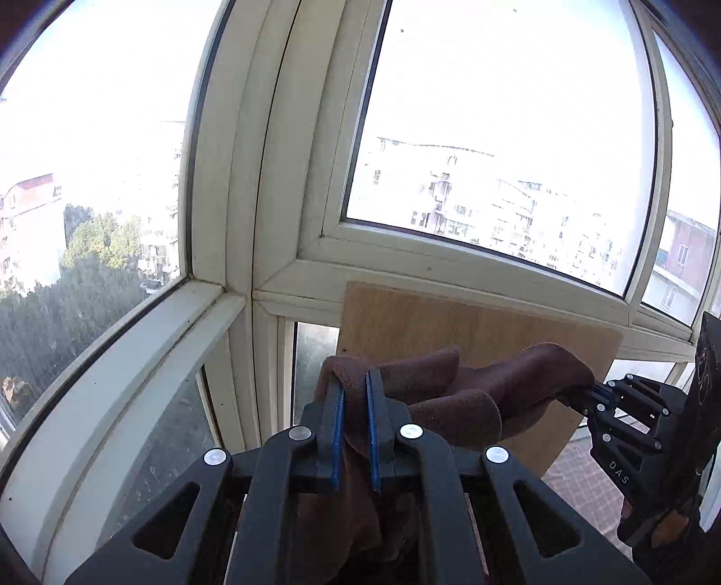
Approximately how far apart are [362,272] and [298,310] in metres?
0.094

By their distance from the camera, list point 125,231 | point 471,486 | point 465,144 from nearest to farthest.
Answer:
point 471,486 → point 125,231 → point 465,144

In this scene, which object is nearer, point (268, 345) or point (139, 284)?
point (139, 284)

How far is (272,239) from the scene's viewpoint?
30.1 centimetres

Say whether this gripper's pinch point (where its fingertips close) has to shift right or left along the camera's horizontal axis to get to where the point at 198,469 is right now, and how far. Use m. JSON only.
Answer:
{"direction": "left", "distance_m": 0.042}

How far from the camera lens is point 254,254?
30.6 cm

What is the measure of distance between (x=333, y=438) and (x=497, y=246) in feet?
1.161

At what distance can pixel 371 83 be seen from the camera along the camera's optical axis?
245 mm

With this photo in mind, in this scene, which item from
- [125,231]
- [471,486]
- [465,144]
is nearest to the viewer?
[471,486]

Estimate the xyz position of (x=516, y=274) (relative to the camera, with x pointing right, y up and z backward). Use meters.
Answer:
(0.218, 0.041, -0.332)

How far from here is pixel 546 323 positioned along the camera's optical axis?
1.066 ft

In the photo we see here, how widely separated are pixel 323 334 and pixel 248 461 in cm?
35.6

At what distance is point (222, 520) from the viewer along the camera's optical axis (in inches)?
1.82

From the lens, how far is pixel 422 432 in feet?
0.242

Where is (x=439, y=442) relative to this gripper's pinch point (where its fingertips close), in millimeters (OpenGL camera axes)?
(24, -4, 61)

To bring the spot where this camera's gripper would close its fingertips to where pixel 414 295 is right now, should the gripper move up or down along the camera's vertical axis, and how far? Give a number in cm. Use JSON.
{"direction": "up", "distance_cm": 4.5}

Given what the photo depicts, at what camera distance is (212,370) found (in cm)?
33.2

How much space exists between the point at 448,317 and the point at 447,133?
0.227 m

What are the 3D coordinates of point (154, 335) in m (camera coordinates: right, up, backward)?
(-0.163, -0.025, -0.180)

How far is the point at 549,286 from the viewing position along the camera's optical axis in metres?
0.339

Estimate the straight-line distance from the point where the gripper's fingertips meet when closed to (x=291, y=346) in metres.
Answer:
0.312

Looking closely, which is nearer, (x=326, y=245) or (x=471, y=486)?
(x=471, y=486)

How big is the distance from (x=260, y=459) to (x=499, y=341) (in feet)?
1.135

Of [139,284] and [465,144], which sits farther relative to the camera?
[465,144]

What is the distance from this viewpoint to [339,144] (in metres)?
0.266

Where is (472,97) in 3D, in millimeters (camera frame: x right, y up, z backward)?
(146, 259, -252)

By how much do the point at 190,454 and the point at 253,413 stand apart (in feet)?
0.449
